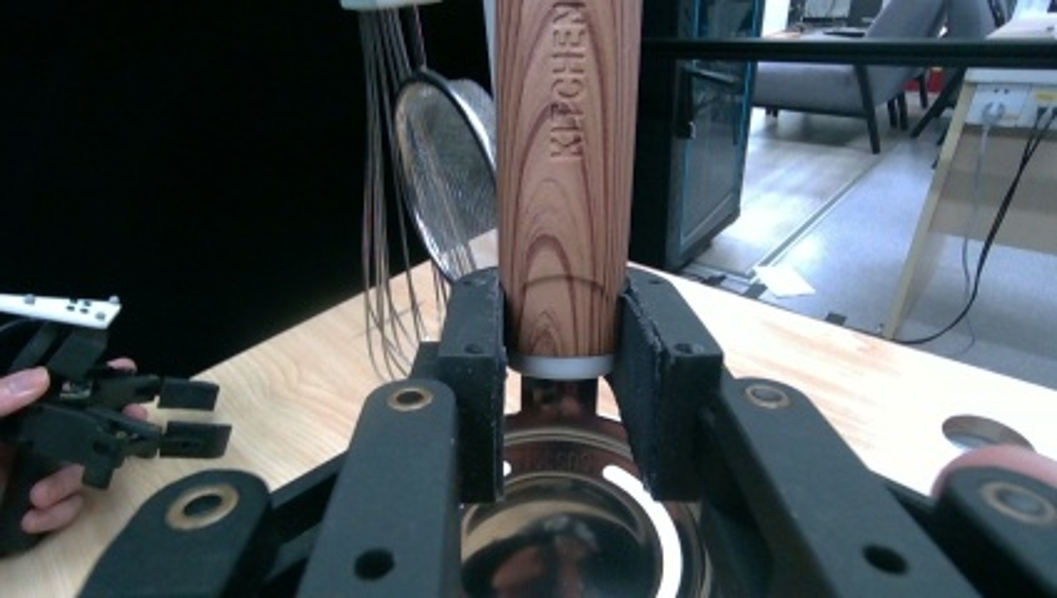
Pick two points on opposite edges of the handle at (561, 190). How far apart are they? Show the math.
Actual size ≈ 2.4 cm
Opposite edges: (497, 190), (631, 190)
Size in pixels = 631 − 497 = 134 px
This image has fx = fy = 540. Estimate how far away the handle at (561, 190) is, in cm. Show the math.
Distance = focal length × actual size / size in pixels = 540 × 2.4 / 134 = 9.7 cm
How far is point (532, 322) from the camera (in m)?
0.099
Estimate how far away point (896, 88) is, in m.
2.716
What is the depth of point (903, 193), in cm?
227.5
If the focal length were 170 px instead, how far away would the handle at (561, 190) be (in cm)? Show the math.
Distance = focal length × actual size / size in pixels = 170 × 2.4 / 134 = 3.0 cm
